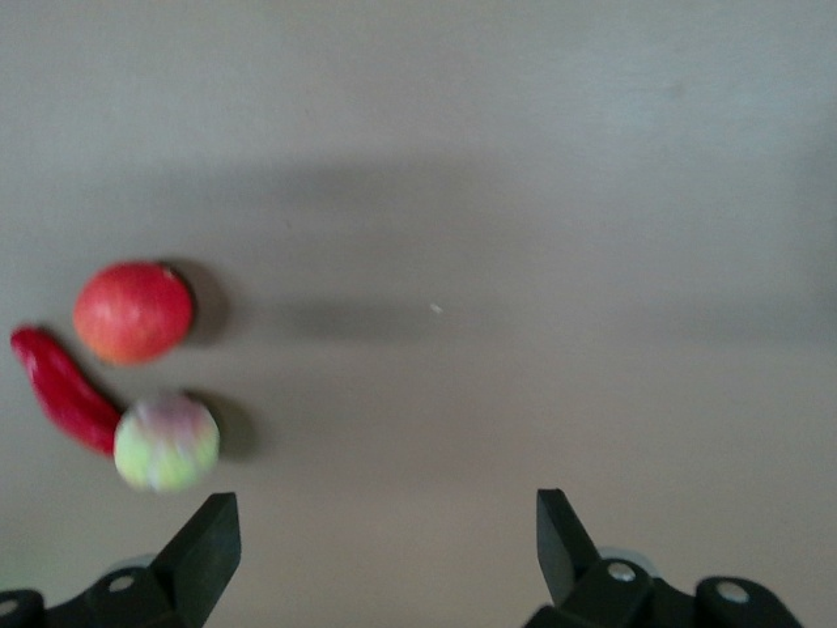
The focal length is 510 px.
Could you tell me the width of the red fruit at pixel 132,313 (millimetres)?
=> 82 mm
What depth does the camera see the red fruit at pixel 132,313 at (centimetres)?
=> 35.3 cm
